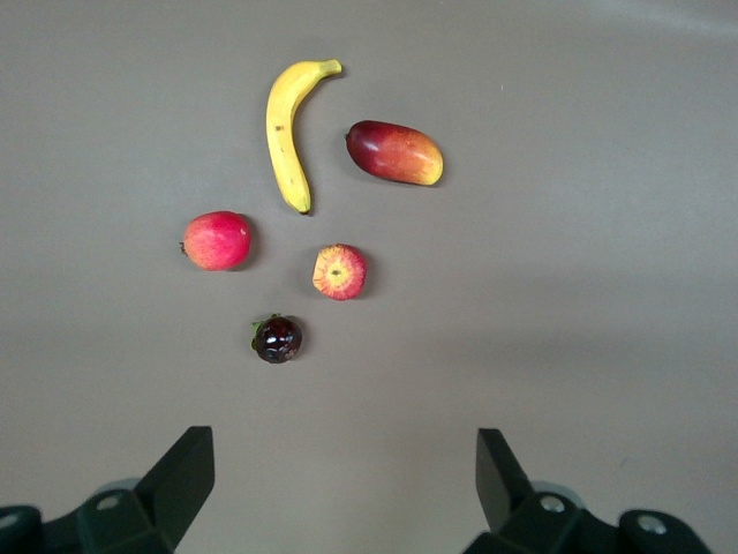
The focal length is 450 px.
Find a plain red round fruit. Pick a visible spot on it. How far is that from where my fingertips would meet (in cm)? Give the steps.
Where the fingertips would meet: at (344, 451), depth: about 16.4 cm
Plain red round fruit: at (216, 245), depth: about 53.2 cm
Ahead = object depth - fingertip depth = 53.2 - 16.4 = 36.8 cm
Right of the fingertips: about -17.6 cm
Down from the fingertips: about -10.6 cm
Distance = sqrt(ahead^2 + right^2 + down^2) = sqrt(36.8^2 + (-17.6)^2 + (-10.6)^2) = 42.1 cm
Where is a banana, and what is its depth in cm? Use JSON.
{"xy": [298, 80], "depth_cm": 54.3}
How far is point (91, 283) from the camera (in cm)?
61.6
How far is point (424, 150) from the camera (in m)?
0.53
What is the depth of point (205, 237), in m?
0.53
